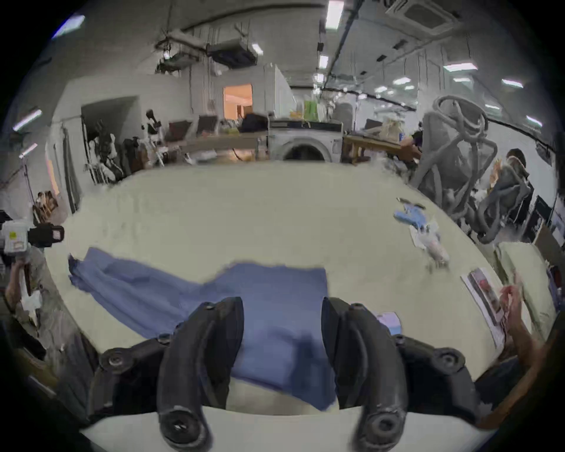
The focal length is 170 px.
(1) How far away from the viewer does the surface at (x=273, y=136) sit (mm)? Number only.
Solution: 1207
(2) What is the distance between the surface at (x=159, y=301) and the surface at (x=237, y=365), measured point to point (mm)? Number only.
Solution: 166
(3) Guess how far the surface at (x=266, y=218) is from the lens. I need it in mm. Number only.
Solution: 435
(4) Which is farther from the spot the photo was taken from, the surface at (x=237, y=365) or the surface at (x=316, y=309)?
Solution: surface at (x=316, y=309)
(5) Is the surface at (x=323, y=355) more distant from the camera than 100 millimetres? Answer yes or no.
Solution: yes
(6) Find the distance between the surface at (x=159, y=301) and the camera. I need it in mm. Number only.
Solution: 210
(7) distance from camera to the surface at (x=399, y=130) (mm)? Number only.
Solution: 1003
